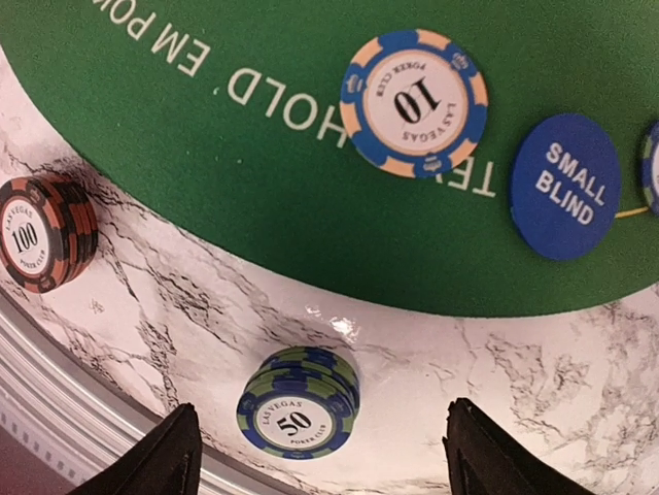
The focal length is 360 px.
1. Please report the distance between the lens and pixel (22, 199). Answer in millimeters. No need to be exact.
approx. 85 millimeters
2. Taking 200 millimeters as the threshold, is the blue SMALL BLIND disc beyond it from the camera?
no
